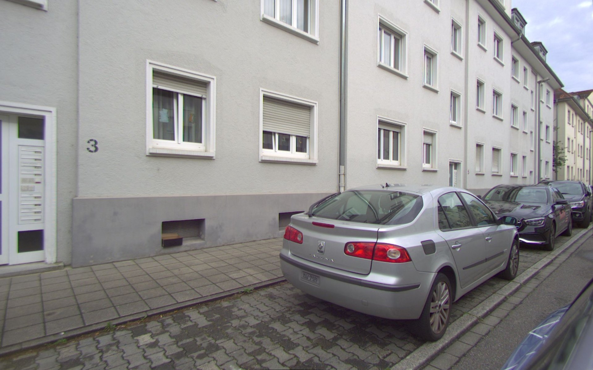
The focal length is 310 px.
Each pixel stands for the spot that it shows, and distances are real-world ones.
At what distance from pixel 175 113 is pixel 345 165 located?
4702mm

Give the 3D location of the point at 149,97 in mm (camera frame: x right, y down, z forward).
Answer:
(-2514, -1432, 5409)

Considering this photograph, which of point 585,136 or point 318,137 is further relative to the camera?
point 585,136

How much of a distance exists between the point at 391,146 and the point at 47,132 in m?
9.16

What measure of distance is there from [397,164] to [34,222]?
9.28 meters

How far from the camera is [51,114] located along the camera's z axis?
15.1ft

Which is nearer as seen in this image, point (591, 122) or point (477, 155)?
point (477, 155)

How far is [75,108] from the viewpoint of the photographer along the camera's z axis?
4787 mm

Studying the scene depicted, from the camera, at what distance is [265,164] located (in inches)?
276

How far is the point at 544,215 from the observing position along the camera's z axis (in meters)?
6.63

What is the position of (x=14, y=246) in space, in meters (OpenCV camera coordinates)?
(-4.07, 0.92, 4.48)

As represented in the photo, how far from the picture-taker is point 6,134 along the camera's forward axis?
175 inches

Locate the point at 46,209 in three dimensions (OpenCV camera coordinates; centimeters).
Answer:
(-368, 40, 459)

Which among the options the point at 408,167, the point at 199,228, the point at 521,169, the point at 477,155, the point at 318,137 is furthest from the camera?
the point at 521,169

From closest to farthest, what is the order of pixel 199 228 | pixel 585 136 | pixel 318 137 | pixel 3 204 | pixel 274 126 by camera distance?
pixel 3 204 < pixel 199 228 < pixel 274 126 < pixel 318 137 < pixel 585 136

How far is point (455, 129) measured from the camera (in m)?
13.7

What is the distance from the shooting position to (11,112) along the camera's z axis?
443cm

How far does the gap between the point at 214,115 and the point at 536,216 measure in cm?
713

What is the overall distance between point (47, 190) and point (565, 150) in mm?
43773

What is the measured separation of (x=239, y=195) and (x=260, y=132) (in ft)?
4.90

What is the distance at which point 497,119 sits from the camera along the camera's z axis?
16.9 metres

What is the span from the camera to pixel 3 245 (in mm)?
4366

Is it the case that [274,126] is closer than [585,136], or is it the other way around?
[274,126]
